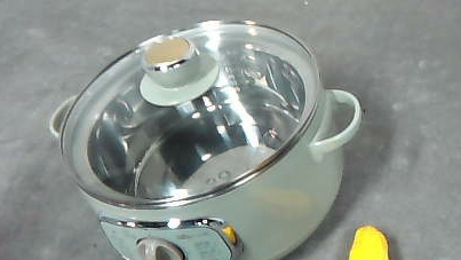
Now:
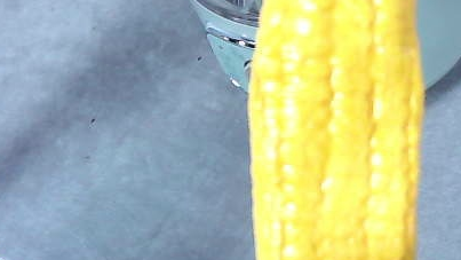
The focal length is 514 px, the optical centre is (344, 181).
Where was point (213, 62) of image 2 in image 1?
[108, 246]
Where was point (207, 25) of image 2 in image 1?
[101, 215]
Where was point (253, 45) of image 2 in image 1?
[144, 224]
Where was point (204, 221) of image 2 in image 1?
out of view
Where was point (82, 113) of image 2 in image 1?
out of view
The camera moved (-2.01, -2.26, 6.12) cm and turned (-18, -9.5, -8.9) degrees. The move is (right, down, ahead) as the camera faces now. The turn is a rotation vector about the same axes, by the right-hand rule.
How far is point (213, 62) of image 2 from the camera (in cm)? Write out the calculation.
In image 1: (108, 246)
Lens distortion: small
Without the rotation = (108, 246) rotated by (18, 9.5, 8.9) degrees = (207, 55)
Shift in y = 55 - 62 = -7 px, too small to triangulate
Depth by eye ≈ 51.2 cm
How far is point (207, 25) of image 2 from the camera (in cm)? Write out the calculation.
In image 1: (101, 215)
Lens distortion: small
Without the rotation = (101, 215) rotated by (18, 9.5, 8.9) degrees = (202, 23)
Shift in x = 202 - 207 = -5 px, too small to triangulate
Depth by eye ≈ 37.8 cm
